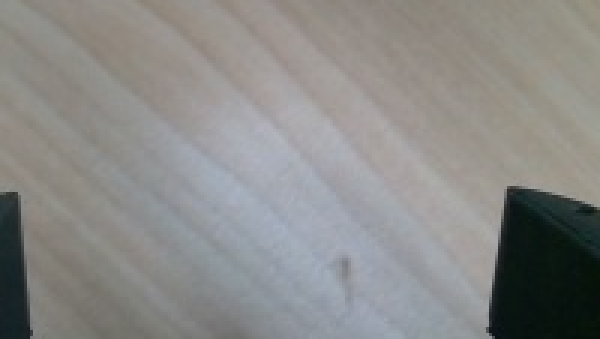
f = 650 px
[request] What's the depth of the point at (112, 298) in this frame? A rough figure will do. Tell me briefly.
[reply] Maybe 12 cm.
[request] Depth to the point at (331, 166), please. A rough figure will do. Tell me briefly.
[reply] Roughly 15 cm from the viewpoint.
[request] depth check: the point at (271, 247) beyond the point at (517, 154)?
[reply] No
